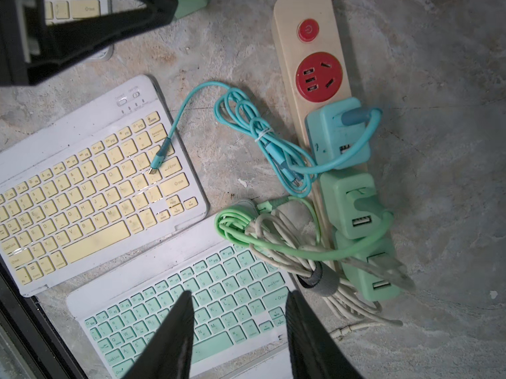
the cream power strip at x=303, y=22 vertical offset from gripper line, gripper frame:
up 11.2 centimetres
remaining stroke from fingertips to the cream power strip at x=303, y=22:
15.4 centimetres
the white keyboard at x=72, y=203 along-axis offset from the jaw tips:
14.5 centimetres
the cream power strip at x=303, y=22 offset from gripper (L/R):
right 5.4 centimetres
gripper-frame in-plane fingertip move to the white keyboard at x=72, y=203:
left 18.1 centimetres; down 4.7 centimetres
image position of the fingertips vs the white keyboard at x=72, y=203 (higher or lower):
lower
